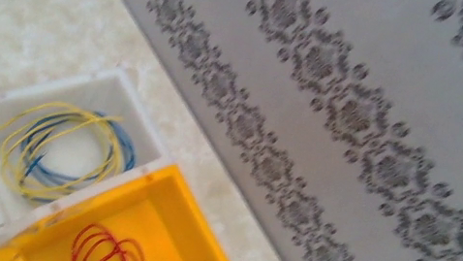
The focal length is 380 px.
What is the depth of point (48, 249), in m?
0.37
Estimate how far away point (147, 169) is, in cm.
37.3
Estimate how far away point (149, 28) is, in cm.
52.9
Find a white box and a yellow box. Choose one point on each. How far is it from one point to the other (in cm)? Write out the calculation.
White box: pixel (4, 212), depth ≈ 34.1 cm
Yellow box: pixel (152, 210), depth ≈ 43.8 cm
Difference in the image plane ≈ 12.0 cm
Depth difference = 43.8 − 34.1 = 9.7 cm
Distance = √(difference in the image plane² + depth difference²) = √(12.0² + 9.7²) = 15.4 cm
